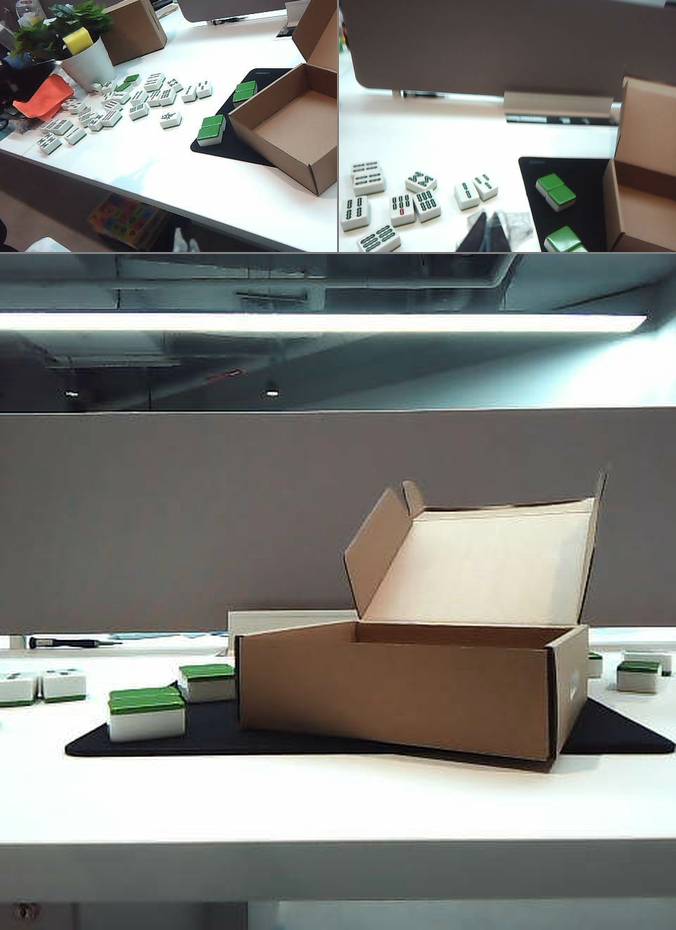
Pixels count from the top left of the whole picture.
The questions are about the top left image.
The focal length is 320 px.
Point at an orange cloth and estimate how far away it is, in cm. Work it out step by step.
Position in the image: (40, 98)
Endpoints: (24, 115), (68, 84)
Span in the image = sqrt((68 - 24)**2 + (115 - 84)**2) = 54 px
Real span ~ 15.7 cm
Distance from the camera = focal length * real span / span in the image = 320 * 15.7 / 54 = 93.0 cm
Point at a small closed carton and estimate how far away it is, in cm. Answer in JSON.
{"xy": [132, 28], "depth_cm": 108.5}
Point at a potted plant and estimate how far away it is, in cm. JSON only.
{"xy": [93, 63], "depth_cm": 98.6}
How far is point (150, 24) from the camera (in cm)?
107.8
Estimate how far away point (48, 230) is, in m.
1.69
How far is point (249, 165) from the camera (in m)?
0.54
